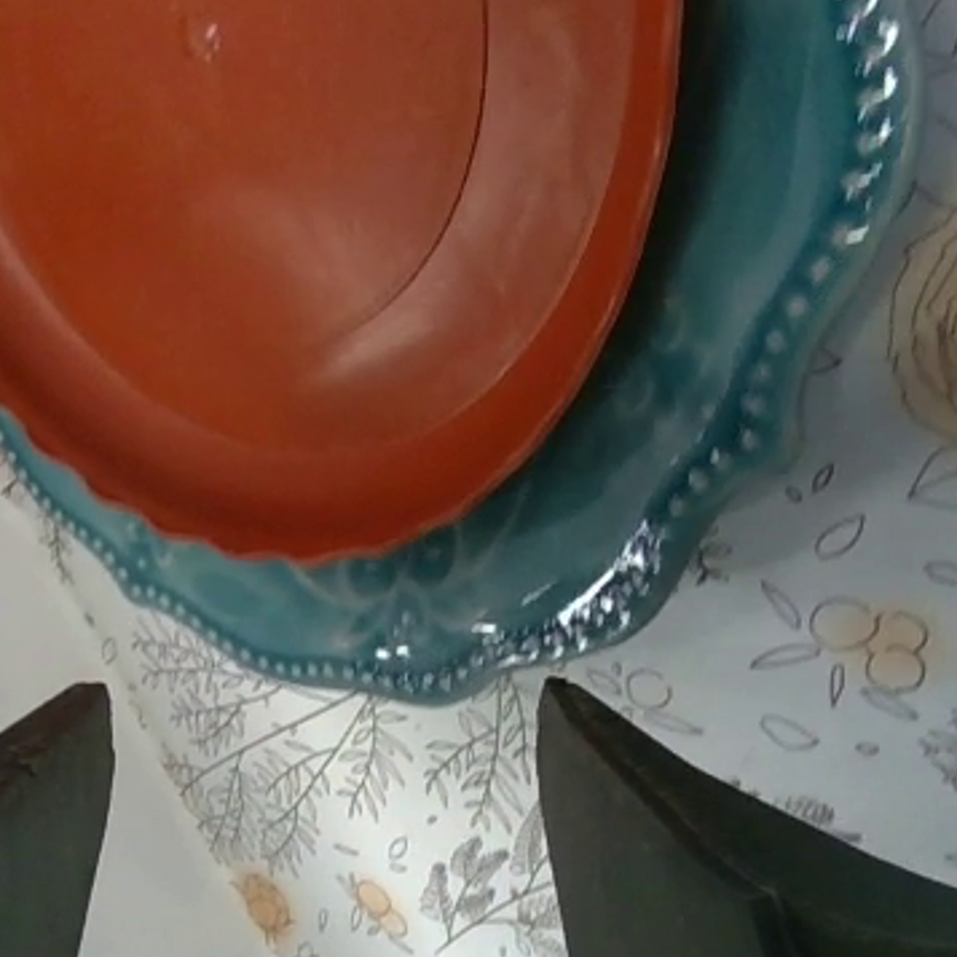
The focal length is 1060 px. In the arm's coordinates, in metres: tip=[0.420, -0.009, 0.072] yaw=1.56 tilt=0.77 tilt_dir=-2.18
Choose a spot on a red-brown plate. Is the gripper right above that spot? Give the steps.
Red-brown plate: pixel (280, 186)
Spot straight below the gripper: (465, 608)
Gap right in the picture ~ -0.043 m
Gap up in the picture ~ 0.063 m
Picture right, in the arm's axes = (cos(yaw), sin(yaw)) = (cos(1.56), sin(1.56)) = (0.011, 1.000)
Picture up, in the arm's axes = (-sin(yaw), cos(yaw)) = (-1.000, 0.011)
Move = gap right * picture right + gap up * picture up = -0.043 * (0.011, 1.000) + 0.063 * (-1.000, 0.011) = (-0.063, -0.042) m
Goal = tip + move = (0.420, -0.009) + (-0.063, -0.042) = (0.357, -0.051) m
Distance to move = sqrt((-0.063)**2 + (-0.042)**2) = 0.076 m
Lined up (within 0.02 m)? 0.076 >= 0.02, so no
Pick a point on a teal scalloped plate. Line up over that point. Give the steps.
Teal scalloped plate: pixel (762, 430)
Spot straight below the gripper: (465, 608)
Gap right in the picture ~ 0.043 m
Gap up in the picture ~ 0.041 m
Picture right, in the arm's axes = (cos(yaw), sin(yaw)) = (cos(1.56), sin(1.56)) = (0.011, 1.000)
Picture up, in the arm's axes = (-sin(yaw), cos(yaw)) = (-1.000, 0.011)
Move = gap right * picture right + gap up * picture up = 0.043 * (0.011, 1.000) + 0.041 * (-1.000, 0.011) = (-0.041, 0.043) m
Goal = tip + move = (0.420, -0.009) + (-0.041, 0.043) = (0.379, 0.034) m
Distance to move = sqrt((-0.041)**2 + 0.043**2) = 0.059 m
Lined up to begin with (within 0.02 m)? 0.059 >= 0.02, so no
